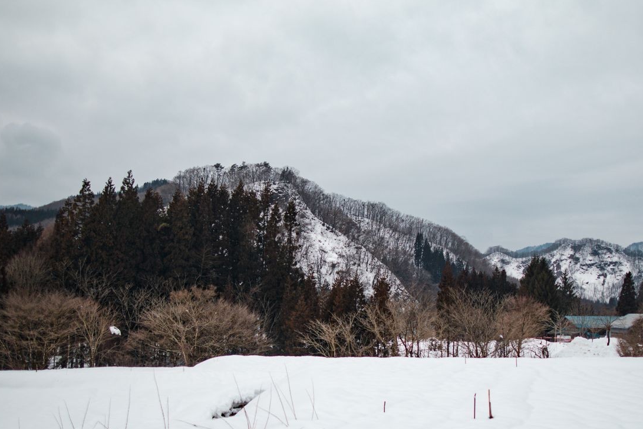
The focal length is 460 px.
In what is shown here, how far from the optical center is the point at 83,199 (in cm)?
4543

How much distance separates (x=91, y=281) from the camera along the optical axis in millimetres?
39135

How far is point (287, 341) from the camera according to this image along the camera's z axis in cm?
4000

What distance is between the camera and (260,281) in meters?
49.8

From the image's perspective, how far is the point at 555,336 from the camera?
185 ft

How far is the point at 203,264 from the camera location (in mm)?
46787

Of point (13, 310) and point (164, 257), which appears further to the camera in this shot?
point (164, 257)

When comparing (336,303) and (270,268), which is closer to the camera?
(336,303)

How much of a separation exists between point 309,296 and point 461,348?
1456cm

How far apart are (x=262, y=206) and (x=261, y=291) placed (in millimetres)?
14279

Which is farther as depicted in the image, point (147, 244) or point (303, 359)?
point (147, 244)

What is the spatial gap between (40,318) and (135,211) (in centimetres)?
2030

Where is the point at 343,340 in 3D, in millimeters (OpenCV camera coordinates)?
(1773, 9276, 32412)

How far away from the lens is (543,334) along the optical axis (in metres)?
45.9

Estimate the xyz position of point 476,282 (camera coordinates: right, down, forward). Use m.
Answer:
(24.60, 11.18, 69.36)

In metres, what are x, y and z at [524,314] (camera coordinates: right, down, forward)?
(13.65, 6.85, 28.95)

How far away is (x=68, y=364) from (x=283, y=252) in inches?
990

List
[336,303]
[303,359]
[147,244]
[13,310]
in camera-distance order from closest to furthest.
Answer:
[303,359], [13,310], [336,303], [147,244]

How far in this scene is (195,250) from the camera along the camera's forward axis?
48.1 m

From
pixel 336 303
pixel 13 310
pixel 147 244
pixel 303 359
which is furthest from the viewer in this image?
pixel 147 244

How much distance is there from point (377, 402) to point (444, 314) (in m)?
26.5

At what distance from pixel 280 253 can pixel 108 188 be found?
17.6 m

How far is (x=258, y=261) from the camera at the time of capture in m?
52.2
